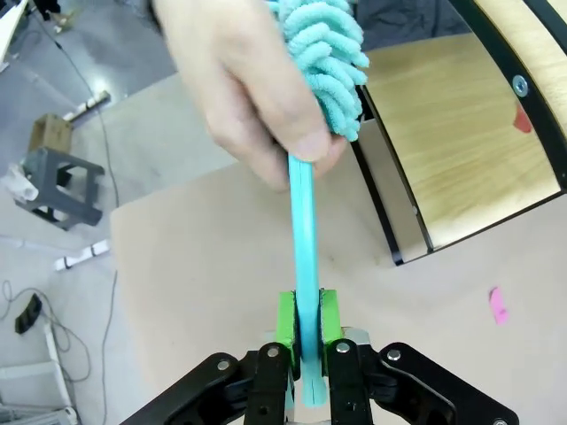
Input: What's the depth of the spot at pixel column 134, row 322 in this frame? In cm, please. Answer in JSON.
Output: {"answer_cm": 43.0}
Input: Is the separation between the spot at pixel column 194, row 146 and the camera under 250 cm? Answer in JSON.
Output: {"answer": true}
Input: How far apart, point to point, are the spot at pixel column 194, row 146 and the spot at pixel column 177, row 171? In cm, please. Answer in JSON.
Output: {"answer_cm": 14.7}
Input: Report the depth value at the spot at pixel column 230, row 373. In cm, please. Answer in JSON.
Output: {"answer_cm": 9.8}
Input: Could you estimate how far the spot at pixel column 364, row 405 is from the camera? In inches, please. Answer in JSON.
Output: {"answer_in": 3.1}
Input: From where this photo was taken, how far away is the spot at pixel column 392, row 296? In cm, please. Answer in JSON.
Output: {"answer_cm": 38.6}
